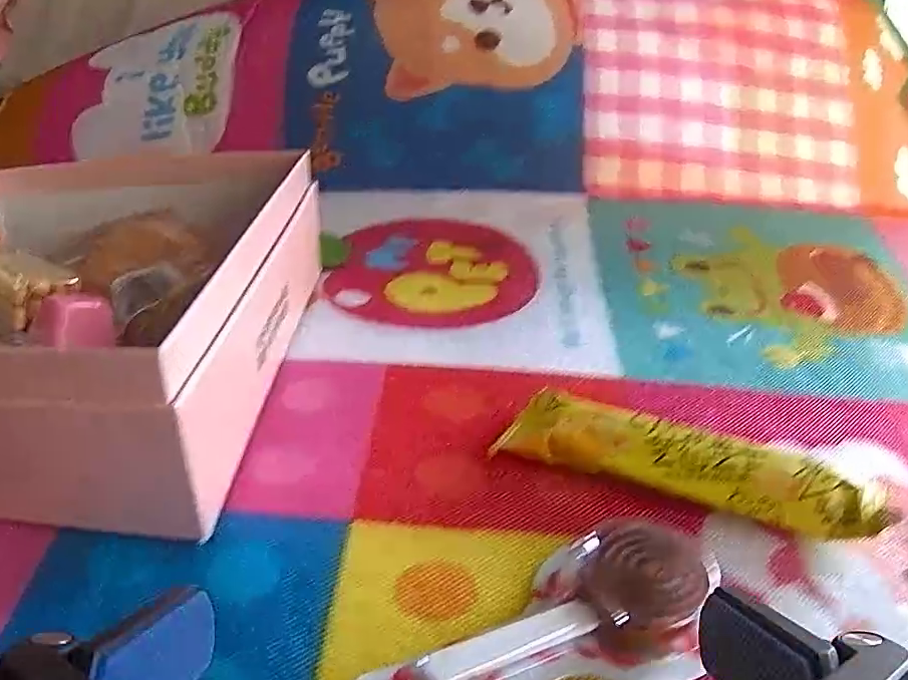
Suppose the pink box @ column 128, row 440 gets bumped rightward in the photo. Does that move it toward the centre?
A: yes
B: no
A
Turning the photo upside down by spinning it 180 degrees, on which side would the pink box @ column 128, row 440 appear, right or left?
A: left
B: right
B
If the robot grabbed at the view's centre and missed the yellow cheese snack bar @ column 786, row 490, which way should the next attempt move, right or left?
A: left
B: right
B
